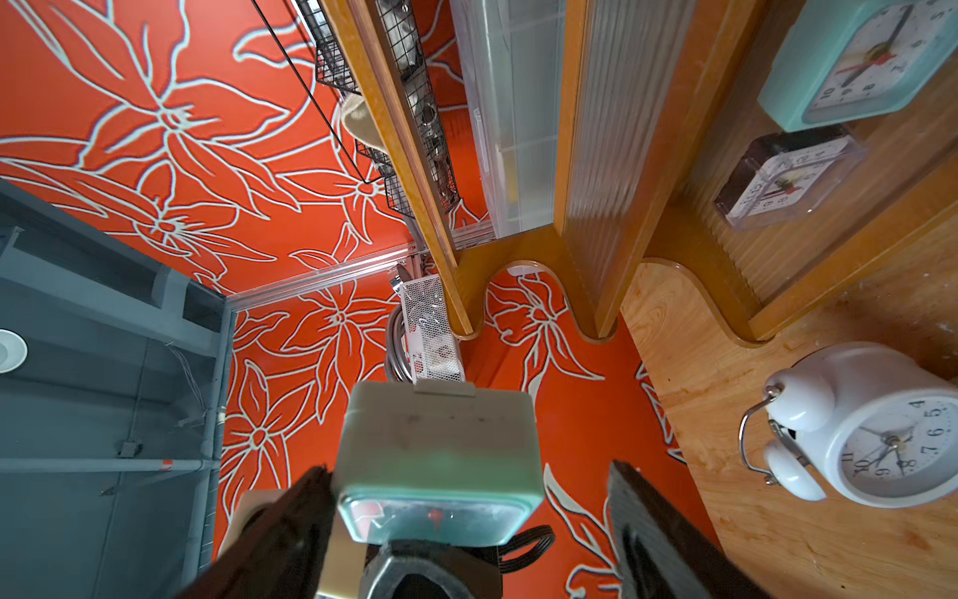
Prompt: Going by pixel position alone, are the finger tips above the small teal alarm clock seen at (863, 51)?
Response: No.

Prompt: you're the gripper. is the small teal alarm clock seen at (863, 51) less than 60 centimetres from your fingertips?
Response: yes

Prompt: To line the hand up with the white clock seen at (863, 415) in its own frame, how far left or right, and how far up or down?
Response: Move the gripper 22.1 centimetres right and 5.4 centimetres down.

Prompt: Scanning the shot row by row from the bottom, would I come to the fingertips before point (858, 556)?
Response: No.

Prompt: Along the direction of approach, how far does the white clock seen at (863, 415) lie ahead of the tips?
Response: Around 7.9 centimetres to go.

